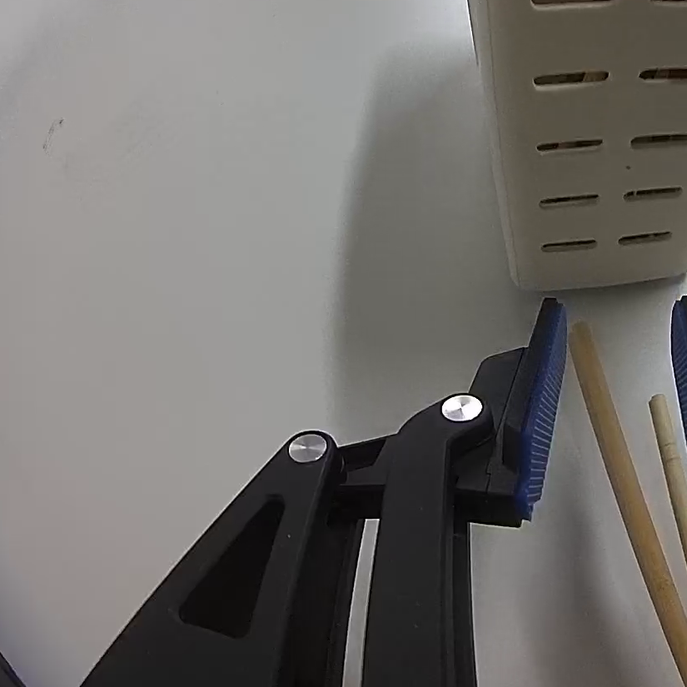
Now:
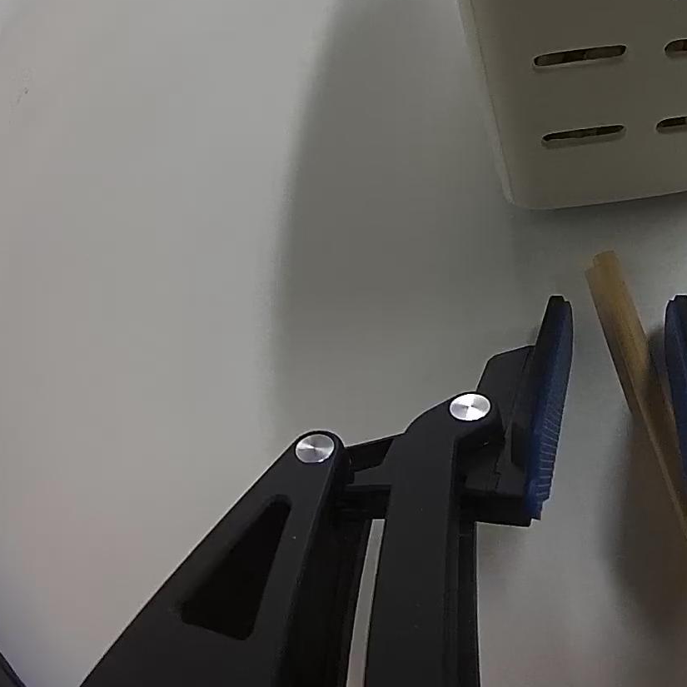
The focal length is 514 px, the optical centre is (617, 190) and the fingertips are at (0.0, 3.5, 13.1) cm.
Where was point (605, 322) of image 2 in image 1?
[580, 377]
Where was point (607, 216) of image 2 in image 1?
[587, 296]
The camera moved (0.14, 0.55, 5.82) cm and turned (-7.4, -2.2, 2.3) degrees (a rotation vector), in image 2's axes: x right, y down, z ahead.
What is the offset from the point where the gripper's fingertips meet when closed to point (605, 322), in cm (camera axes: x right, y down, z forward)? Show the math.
In image 1: (580, 377)
Lens distortion: too large to triangulate
Estimated depth: about 11.9 cm
Right of the camera = (x - centre x) * depth / focal length = (605 - 617) * 11.9 / 514 = -0.3 cm
Down from the camera = (y - centre y) * depth / focal length = (322 - 190) * 11.9 / 514 = 3.1 cm
Offset = (right, down, depth) - fingertips = (-0.3, 3.1, 11.9) - (0.0, 3.5, 13.1) = (-0.3, -0.4, -1.2) cm
Would closing now pinch that exact spot? yes
